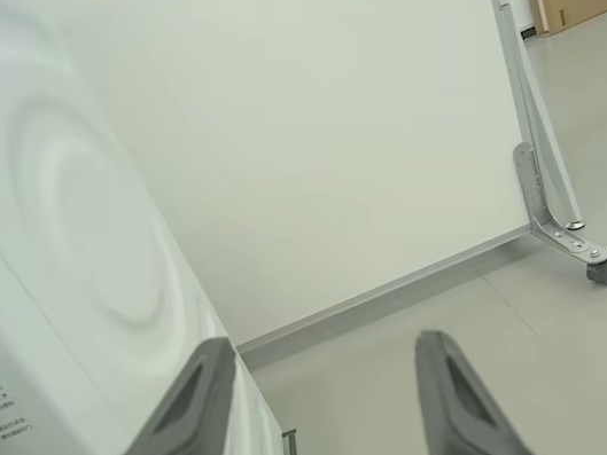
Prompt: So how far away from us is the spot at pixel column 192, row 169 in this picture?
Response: roughly 92.4 cm

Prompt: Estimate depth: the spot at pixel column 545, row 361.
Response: roughly 80.2 cm

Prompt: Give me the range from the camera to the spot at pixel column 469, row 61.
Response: roughly 93.8 cm

